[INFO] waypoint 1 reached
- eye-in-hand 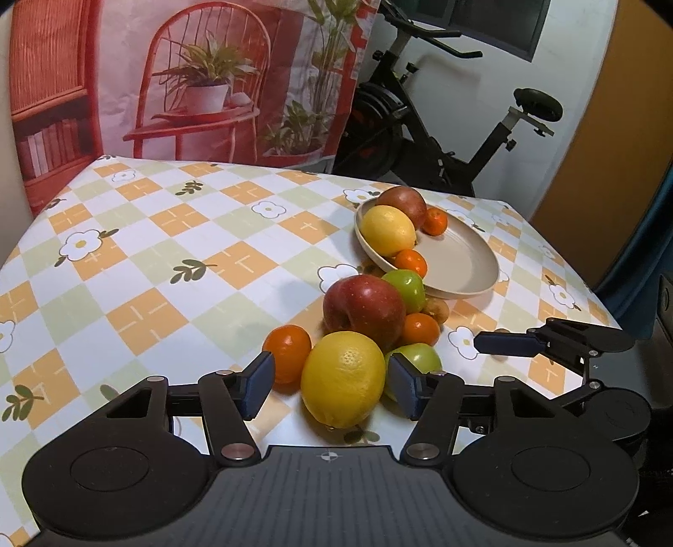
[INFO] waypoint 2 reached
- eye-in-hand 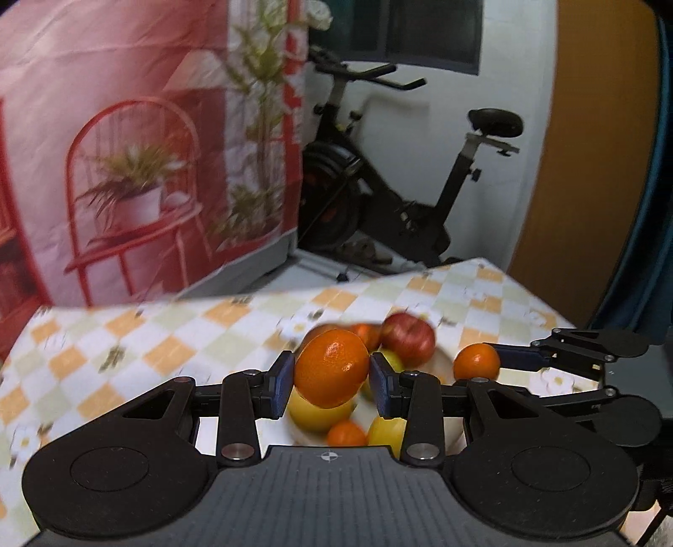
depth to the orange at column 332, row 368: 13.9 centimeters
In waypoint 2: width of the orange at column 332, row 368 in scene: 3.3 centimeters
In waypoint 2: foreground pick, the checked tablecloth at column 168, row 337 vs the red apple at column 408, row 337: The red apple
